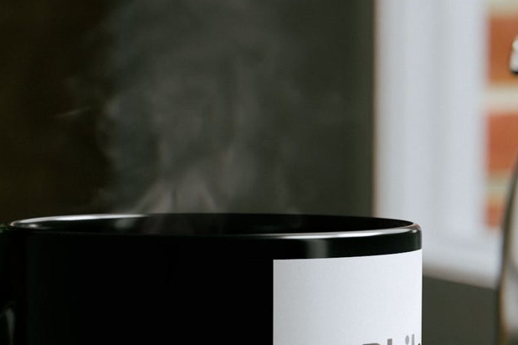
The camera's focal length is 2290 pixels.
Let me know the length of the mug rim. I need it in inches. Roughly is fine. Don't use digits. Three inches
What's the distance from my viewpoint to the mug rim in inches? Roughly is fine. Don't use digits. Eighteen inches
